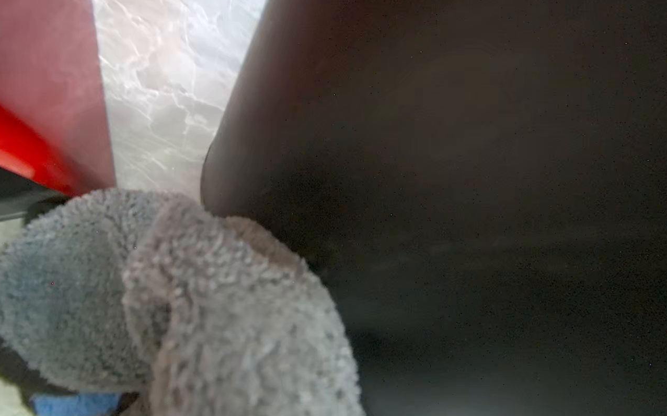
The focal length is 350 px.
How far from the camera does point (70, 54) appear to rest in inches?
5.58

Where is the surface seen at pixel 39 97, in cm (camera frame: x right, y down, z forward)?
(-13.4, -4.6, 13.5)

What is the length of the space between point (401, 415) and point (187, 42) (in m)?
0.172

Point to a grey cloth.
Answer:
[201, 330]

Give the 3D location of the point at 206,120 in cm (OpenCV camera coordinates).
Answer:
(-6.4, -4.1, 16.4)

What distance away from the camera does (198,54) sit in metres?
0.167

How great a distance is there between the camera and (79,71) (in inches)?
5.60

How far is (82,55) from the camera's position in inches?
5.65

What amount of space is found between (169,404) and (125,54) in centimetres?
16.2

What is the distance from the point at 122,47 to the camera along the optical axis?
0.151 meters

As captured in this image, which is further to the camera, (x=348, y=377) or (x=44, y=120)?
(x=44, y=120)

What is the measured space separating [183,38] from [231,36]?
2.6cm

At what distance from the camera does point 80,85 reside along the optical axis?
142mm

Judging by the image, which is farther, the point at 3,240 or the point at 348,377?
the point at 3,240

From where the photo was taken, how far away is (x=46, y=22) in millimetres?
139

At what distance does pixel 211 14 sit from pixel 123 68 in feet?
0.182

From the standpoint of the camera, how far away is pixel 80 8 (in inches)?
5.73
